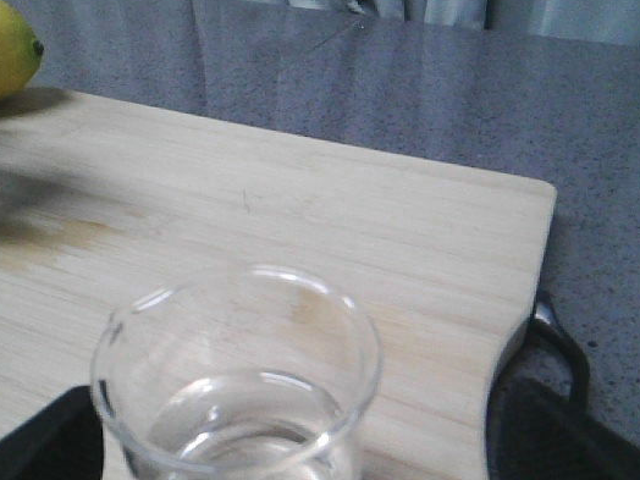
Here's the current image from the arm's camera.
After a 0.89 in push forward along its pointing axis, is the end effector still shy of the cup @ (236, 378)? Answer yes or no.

yes

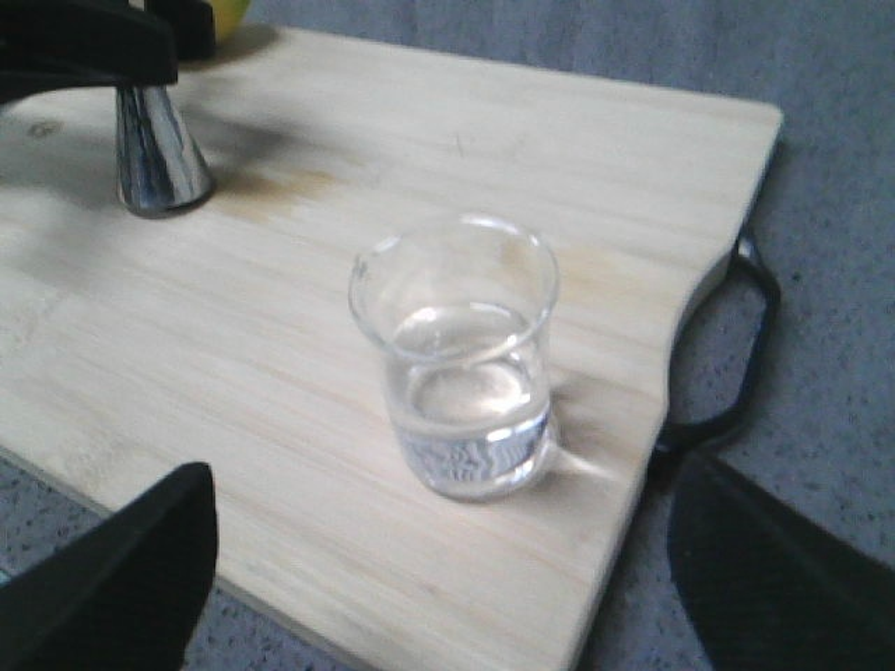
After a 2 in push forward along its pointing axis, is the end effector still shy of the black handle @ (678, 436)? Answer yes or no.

yes

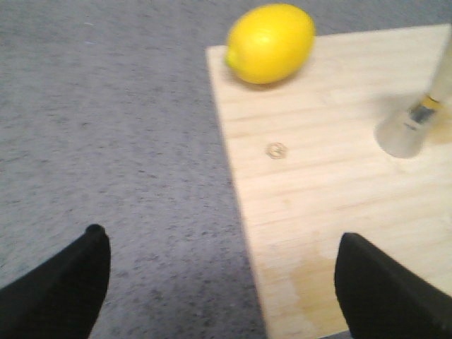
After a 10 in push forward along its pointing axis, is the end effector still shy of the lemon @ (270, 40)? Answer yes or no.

no

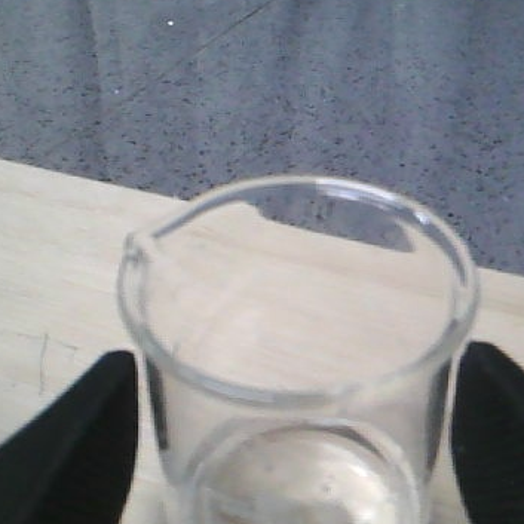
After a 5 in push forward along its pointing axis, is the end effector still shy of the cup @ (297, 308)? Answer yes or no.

no

